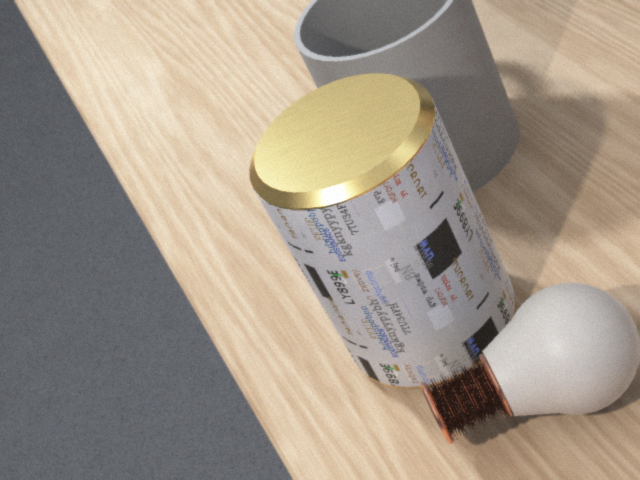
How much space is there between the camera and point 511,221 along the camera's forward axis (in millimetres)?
515

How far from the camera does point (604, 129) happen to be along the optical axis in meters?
0.535

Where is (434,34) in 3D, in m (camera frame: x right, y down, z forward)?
(0.049, -0.088, 0.491)

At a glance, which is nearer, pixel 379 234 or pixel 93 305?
pixel 379 234

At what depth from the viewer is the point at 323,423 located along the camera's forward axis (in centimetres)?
47.3

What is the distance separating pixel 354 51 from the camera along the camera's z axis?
0.568m

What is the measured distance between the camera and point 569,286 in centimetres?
41.0

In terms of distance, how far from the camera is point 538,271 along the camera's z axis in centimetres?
48.6

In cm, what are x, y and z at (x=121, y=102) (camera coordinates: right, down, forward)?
(-13.0, -9.0, 74.9)

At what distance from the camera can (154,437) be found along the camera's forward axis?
1.447 meters

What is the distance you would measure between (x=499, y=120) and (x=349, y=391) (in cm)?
15.0

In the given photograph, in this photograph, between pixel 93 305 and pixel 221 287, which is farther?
pixel 93 305

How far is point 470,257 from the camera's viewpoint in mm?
435

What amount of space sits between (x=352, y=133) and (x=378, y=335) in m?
0.081

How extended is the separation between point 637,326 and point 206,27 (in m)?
0.428

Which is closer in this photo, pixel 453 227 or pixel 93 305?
pixel 453 227

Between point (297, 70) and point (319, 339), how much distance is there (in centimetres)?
23.0
